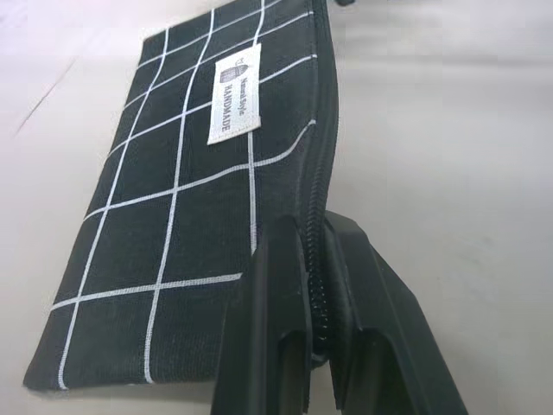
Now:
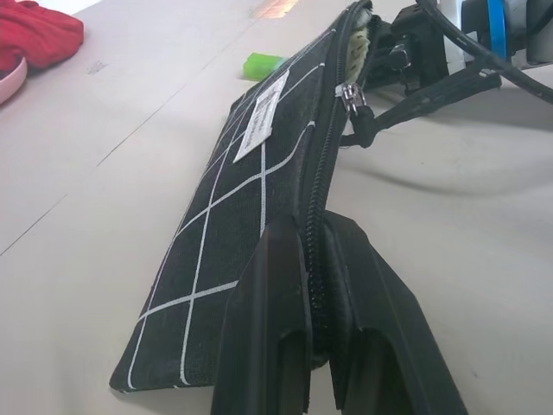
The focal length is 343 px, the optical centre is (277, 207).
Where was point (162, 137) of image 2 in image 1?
[88, 85]
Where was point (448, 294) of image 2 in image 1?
[440, 159]
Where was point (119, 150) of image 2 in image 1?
[41, 111]
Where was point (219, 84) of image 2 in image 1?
[138, 18]
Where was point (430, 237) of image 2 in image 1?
[407, 111]
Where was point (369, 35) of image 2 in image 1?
out of view
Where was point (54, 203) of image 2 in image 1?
out of view
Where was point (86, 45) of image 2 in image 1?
out of view
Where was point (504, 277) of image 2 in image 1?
[491, 130]
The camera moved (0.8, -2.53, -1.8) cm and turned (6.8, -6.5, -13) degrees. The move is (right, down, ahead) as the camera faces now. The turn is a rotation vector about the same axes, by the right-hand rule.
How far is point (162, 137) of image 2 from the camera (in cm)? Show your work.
Match in image 1: (88, 85)
Lens distortion: small
With the camera's turn undone = (88, 85) rotated by (-6.8, 6.5, 13) degrees = (166, 102)
Disparity in y = 102 - 137 = -35 px
Pixels from centre = 102 - 207 = -105 px
Depth = (focal length * move down - pixels from centre * move ahead) / disparity = (343 * (-2.53) - (-105) * (-1.8)) / (-35) = (-867.79 - 189) / (-35) = -1056.79 / (-35) = 30.2 cm
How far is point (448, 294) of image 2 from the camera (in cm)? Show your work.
Match in image 1: (440, 159)
Lens distortion: small
With the camera's turn undone = (440, 159) rotated by (-6.8, 6.5, 13) degrees = (492, 243)
Disparity in y = 243 - 294 = -51 px
Pixels from centre = 243 - 207 = 36 px
Depth = (focal length * move down - pixels from centre * move ahead) / disparity = (343 * (-2.53) - 36 * (-1.8)) / (-51) = (-867.79 - (-64.8)) / (-51) = -802.99 / (-51) = 15.7 cm
